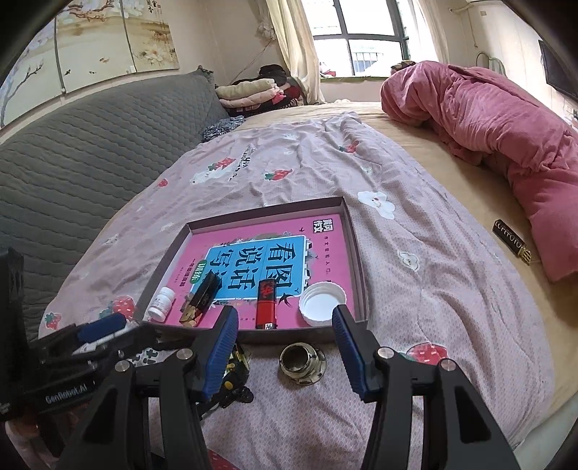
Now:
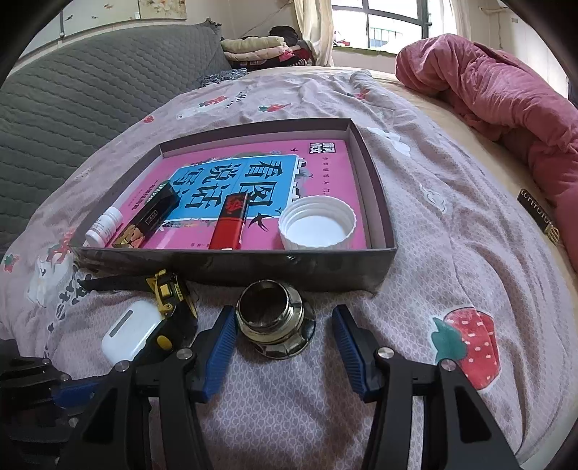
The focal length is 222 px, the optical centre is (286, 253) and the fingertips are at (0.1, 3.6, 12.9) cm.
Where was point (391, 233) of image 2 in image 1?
[370, 303]
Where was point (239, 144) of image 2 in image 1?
[257, 224]
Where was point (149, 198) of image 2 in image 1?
[192, 277]
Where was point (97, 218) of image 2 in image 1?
[152, 295]
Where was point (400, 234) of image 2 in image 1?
[377, 301]
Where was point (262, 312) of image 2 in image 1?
[295, 360]
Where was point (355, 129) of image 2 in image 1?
[346, 208]
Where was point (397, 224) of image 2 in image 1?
[376, 294]
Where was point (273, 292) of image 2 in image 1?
[299, 350]
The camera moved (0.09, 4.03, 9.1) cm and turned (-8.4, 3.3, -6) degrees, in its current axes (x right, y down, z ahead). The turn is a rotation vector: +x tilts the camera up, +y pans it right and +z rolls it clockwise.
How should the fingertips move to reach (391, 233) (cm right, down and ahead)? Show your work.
Match in image 1: (370, 303)
Lens distortion: too large to triangulate
Estimated depth ≈ 11.2 cm
Right of the camera ≈ 5.8 cm
Down from the camera ≈ -1.1 cm
Offset = (right, down, depth) - fingertips = (5.8, -1.1, 11.2) - (0.1, 3.6, 12.9) = (5.7, -4.7, -1.7) cm
Would closing now pinch that exact spot? no
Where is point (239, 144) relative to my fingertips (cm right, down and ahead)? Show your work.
Match in image 1: (257, 224)
Lens distortion: too large to triangulate
Estimated depth ≈ 28.4 cm
Right of the camera ≈ -6.7 cm
Down from the camera ≈ -15.4 cm
Offset = (right, down, depth) - fingertips = (-6.7, -15.4, 28.4) - (0.1, 3.6, 12.9) = (-6.8, -19.0, 15.5) cm
Would closing now pinch that exact spot? no
